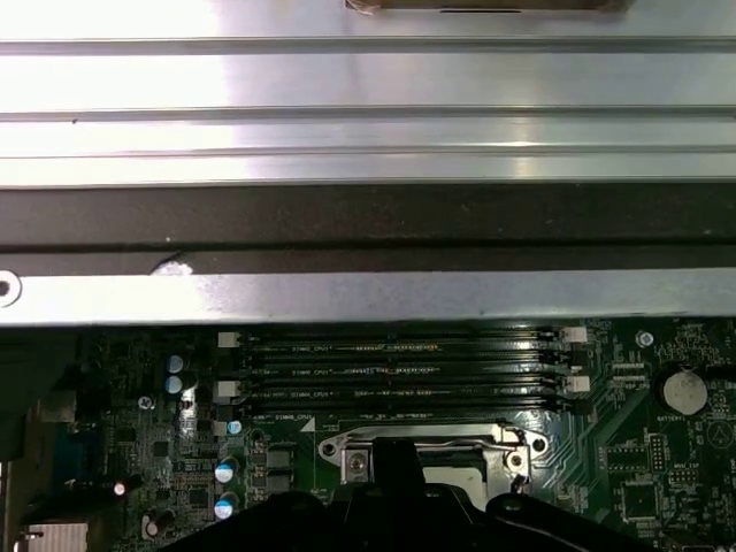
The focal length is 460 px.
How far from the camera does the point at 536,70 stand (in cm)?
24.2

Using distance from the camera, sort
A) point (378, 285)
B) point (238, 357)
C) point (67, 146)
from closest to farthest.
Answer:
point (378, 285)
point (238, 357)
point (67, 146)

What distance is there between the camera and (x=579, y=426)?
20.5 centimetres

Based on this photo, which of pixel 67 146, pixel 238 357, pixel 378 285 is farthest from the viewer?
pixel 67 146

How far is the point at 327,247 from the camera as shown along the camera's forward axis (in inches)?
2.41

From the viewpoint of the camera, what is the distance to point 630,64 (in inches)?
9.53

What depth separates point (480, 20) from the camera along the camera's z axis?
0.800 feet

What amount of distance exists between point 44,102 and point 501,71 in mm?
244

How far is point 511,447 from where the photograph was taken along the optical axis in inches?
7.85

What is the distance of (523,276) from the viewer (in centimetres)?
6.1

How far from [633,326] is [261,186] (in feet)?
0.679

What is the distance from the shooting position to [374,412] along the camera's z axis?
0.204m

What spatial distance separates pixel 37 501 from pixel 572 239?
219 mm

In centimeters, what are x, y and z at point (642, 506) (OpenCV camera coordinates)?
(12.3, 10.1, 20.2)

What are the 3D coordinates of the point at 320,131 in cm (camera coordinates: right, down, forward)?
(-2.5, -7.9, 23.9)

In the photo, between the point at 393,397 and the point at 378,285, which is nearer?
the point at 378,285

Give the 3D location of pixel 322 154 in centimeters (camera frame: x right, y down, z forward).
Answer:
(-2.4, -6.6, 23.8)

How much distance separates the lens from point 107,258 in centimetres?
6.1

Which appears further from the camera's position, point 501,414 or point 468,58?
point 468,58

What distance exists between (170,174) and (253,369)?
114 millimetres

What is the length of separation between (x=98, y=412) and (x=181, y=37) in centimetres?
19.4

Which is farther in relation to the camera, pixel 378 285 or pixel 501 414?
pixel 501 414

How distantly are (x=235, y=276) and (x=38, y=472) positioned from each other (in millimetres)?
181
